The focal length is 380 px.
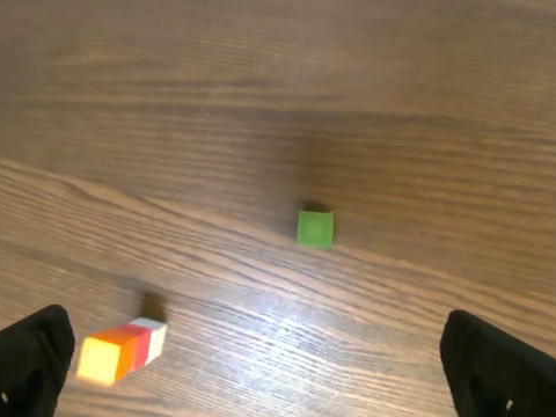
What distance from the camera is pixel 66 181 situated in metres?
0.344

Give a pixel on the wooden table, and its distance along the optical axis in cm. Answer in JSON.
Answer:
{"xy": [441, 94], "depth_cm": 31.6}

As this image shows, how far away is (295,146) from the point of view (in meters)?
0.325

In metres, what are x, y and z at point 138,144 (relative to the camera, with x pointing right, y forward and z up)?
(-0.128, 0.340, 0.059)

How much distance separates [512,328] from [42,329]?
12.64 inches

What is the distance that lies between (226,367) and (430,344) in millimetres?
165

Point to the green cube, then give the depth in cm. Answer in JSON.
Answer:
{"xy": [316, 227], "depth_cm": 29.2}

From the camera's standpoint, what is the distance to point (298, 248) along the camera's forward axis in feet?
1.037

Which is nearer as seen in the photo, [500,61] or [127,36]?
[500,61]

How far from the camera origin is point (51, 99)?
35.4cm

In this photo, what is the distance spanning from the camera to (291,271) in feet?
1.033

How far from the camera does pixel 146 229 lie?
0.332 m

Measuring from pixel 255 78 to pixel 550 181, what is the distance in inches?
9.88

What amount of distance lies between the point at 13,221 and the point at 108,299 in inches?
4.89

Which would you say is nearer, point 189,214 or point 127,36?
point 189,214

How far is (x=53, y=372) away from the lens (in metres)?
0.086

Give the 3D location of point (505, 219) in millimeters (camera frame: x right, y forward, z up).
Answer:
(177, 303, -9)

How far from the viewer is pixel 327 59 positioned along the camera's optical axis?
1.080ft

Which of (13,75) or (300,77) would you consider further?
(13,75)
